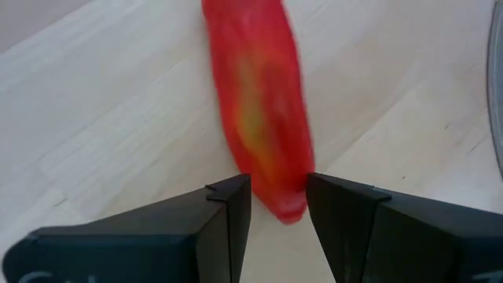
Query: From the wrist camera's point of view, how high or low is the red pepper relative to the gripper's aim in m?
Result: 0.033 metres up
